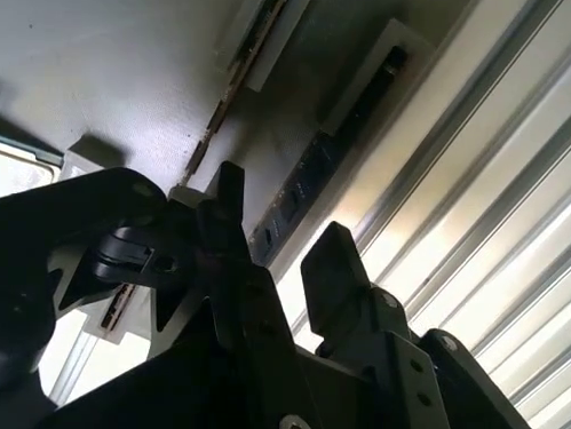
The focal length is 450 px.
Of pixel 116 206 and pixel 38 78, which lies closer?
pixel 116 206

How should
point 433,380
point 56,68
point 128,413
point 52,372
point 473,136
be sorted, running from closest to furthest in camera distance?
point 128,413 < point 433,380 < point 56,68 < point 473,136 < point 52,372

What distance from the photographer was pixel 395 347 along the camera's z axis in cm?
9.3

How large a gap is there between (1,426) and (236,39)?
113 millimetres

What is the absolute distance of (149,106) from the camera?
0.496 feet

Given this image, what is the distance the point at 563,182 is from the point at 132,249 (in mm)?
161

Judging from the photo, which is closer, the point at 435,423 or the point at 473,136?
the point at 435,423

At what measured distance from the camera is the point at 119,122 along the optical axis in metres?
0.153

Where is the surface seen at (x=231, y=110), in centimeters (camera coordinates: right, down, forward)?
(-1.8, -3.5, 15.3)

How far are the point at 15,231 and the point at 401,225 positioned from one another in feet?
0.461

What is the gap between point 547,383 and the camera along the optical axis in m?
0.223

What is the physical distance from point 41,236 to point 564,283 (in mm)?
202

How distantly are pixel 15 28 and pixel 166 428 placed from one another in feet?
0.446

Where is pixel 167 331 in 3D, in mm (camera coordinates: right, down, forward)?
(-26, 26, 99)

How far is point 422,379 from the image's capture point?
0.087 m

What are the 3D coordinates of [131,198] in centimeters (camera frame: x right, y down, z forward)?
(-3.5, -0.4, 10.0)

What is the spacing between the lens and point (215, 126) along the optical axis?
15.5 centimetres

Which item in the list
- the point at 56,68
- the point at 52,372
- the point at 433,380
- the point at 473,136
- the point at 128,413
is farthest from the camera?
the point at 52,372

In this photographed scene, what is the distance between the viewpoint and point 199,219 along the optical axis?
110mm

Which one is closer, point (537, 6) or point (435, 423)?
point (435, 423)

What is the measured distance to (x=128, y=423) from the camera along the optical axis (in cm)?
6.1

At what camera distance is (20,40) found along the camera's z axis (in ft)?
0.462

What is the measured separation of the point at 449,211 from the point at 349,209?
39 mm
